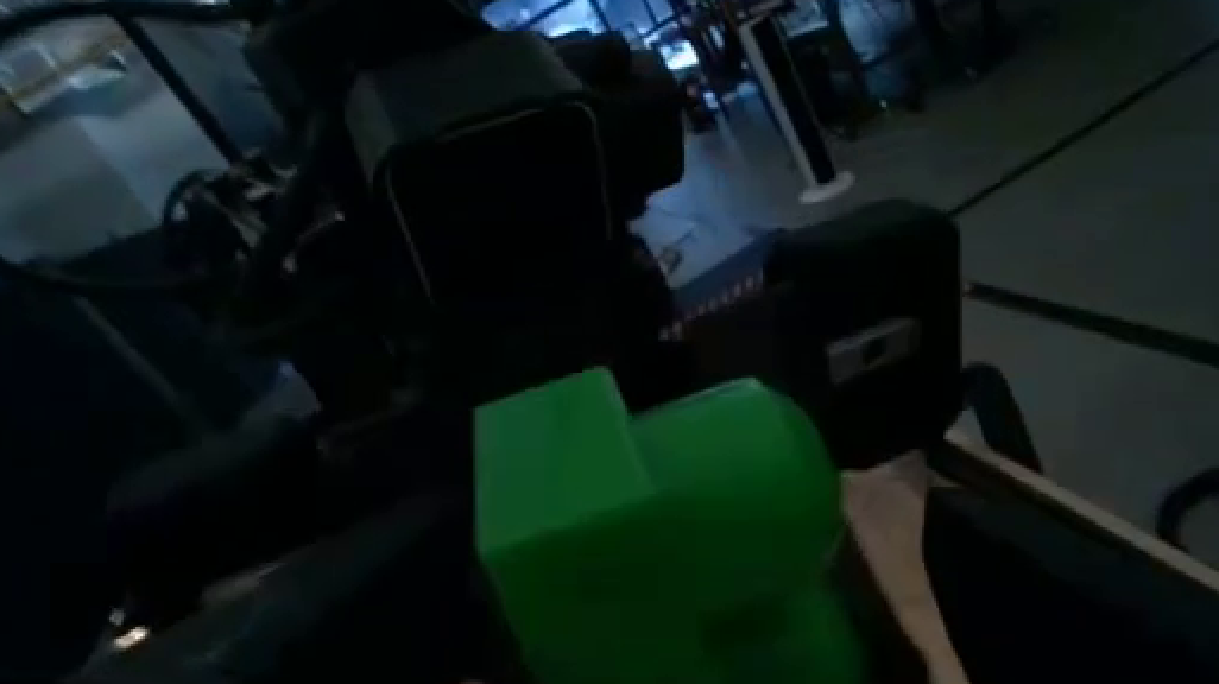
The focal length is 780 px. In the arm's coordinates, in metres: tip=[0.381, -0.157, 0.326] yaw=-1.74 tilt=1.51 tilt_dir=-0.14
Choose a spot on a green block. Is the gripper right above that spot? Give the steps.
Green block: pixel (659, 514)
Going straight down, the gripper lands at: (702, 519)
Gap right in the image ≈ 0.001 m
Gap up in the image ≈ -0.023 m
Image right, in the arm's axes = (cos(yaw), sin(yaw)) = (cos(-1.74), sin(-1.74)) = (-0.168, -0.986)
Image up, in the arm's axes = (-sin(yaw), cos(yaw)) = (0.986, -0.168)
Move = gap right × image right + gap up × image up = 0.001 × (-0.168, -0.986) + (-0.023) × (0.986, -0.168) = (-0.023, 0.003) m
New position = tip + move = (0.381, -0.157) + (-0.023, 0.003) = (0.358, -0.154) m
Distance to move = √((-0.023)² + 0.003²) = 0.023 m
Lined up (within 0.02 m)? 0.023 ≥ 0.02, so no
